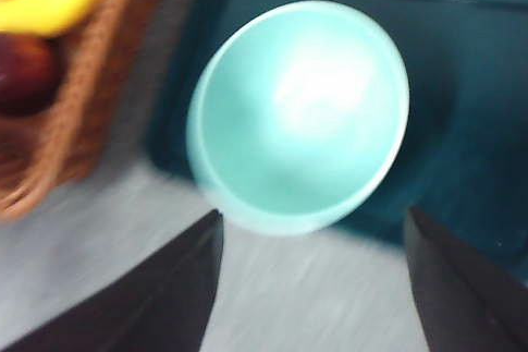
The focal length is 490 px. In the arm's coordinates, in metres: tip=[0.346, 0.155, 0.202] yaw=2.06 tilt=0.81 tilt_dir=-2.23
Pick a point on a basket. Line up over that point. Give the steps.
Basket: pixel (86, 120)
Spot straight below the gripper: (431, 260)
Error right in the picture ≈ -0.212 m
Error up in the picture ≈ 0.089 m
Picture right, in the arm's axes = (cos(yaw), sin(yaw)) = (cos(2.06), sin(2.06)) = (-0.470, 0.883)
Picture up, in the arm's axes = (-sin(yaw), cos(yaw)) = (-0.883, -0.470)
Move = error right * picture right + error up * picture up = -0.212 * (-0.470, 0.883) + 0.089 * (-0.883, -0.470) = (0.021, -0.229) m
Goal = tip + move = (0.346, 0.155) + (0.021, -0.229) = (0.367, -0.074) m
Length of the move = sqrt(0.021^2 + (-0.229)^2) = 0.230 m
Lined up before moving (within 0.02 m)? 0.230 >= 0.02, so no
